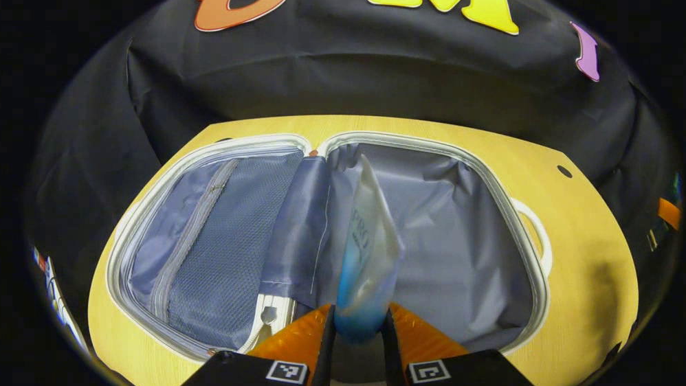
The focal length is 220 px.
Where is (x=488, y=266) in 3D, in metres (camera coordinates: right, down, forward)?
(0.143, 0.079, 0.169)

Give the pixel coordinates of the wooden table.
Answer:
(583,254)

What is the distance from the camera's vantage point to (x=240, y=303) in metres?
0.126

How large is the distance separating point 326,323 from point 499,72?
59.0 centimetres

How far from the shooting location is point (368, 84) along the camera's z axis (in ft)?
1.380

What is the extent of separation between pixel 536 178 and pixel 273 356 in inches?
21.14

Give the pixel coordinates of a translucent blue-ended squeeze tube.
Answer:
(364,254)

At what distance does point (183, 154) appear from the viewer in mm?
387

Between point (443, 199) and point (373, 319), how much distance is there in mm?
210

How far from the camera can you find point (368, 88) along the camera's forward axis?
1.401ft

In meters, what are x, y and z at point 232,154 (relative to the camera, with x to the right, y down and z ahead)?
(-0.154, -0.064, 0.274)

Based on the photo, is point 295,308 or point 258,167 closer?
point 295,308

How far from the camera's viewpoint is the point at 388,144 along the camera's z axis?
0.274 meters

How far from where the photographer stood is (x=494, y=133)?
1.518 feet

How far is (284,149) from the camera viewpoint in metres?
0.276

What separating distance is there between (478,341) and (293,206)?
21.4cm

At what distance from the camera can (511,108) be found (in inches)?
15.42

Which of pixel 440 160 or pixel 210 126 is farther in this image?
pixel 210 126

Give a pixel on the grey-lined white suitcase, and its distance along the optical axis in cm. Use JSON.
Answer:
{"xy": [220, 240], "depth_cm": 17.3}

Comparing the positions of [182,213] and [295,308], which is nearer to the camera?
[295,308]
